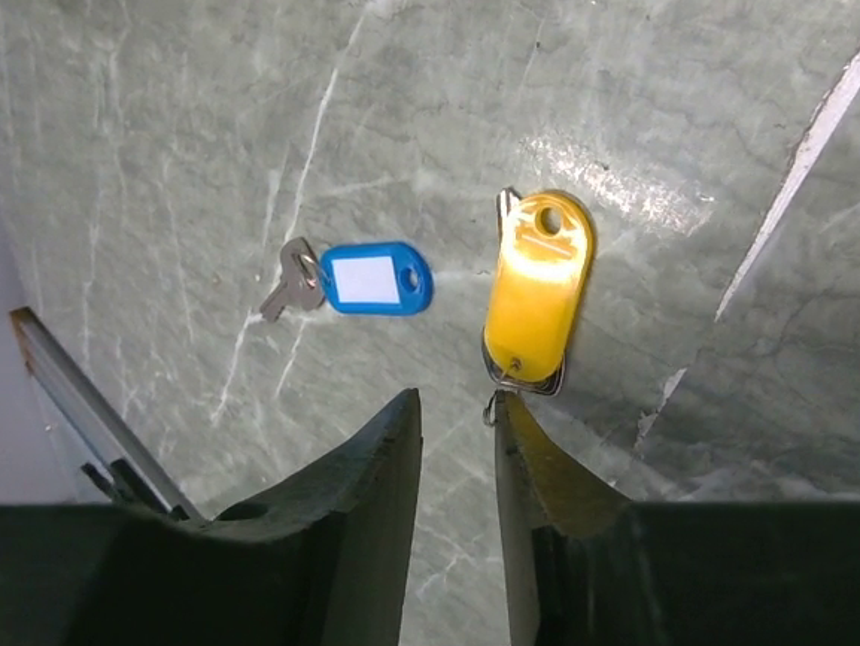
Question: If the picture were mirrored vertically, on which side of the blue tag located at [383, 278] would the yellow tag located at [546, 251] show up, right or left?
Answer: right

Question: Viewing the camera frame correctly, on which side of the gripper is the silver key located at [297, 290], right or left?
Answer: left

Question: If this photo were mirrored horizontally, which would appear on the left, the blue tag located at [383, 278] or the yellow tag located at [546, 251]?
Answer: the yellow tag

Question: In a camera coordinate system whose z axis points into the scene, would the yellow tag located at [546, 251] sit at a higher z than the silver key located at [297, 290]?
Answer: no

Question: If you faced the camera, which of your ears, right or left, would be nearer to the silver key located at [297, 290]?
Answer: right

